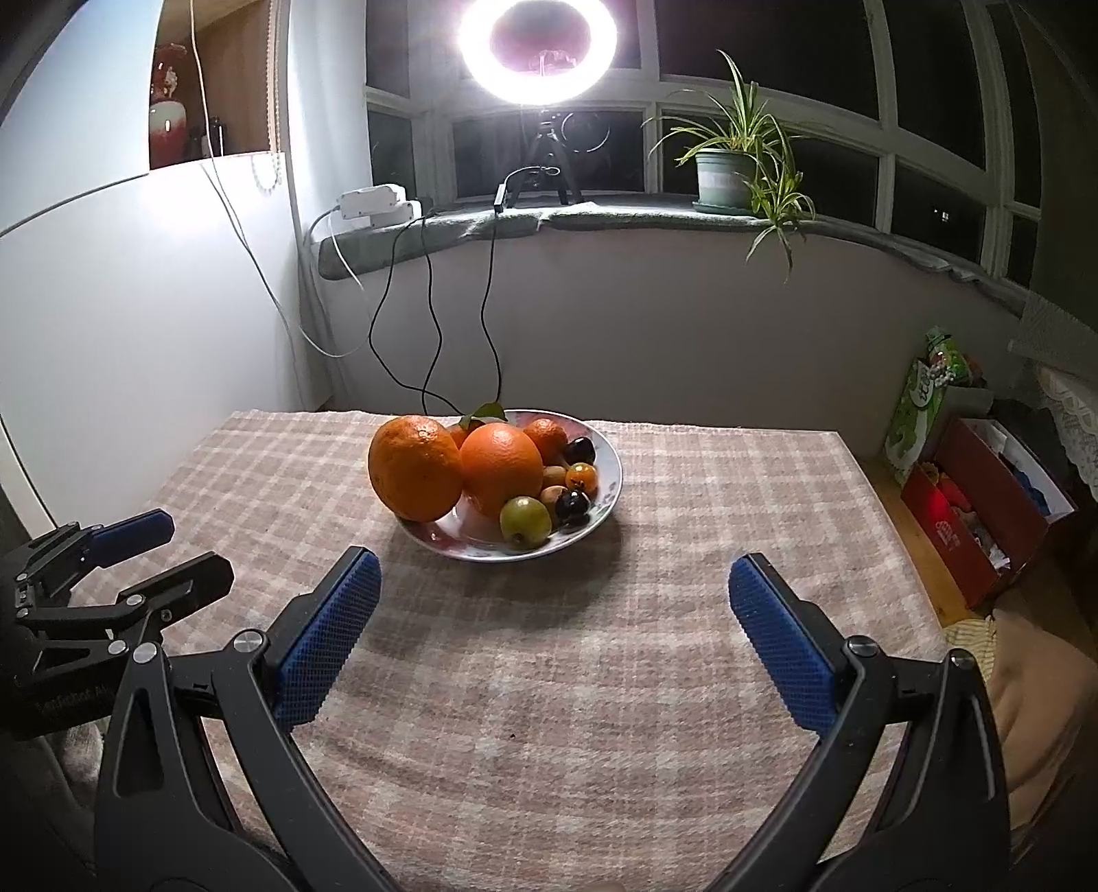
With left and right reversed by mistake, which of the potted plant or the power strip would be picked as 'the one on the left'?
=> The potted plant
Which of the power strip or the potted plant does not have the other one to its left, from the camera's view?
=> The power strip
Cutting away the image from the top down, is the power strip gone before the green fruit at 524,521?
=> Yes
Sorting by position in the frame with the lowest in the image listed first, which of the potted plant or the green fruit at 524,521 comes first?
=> The green fruit
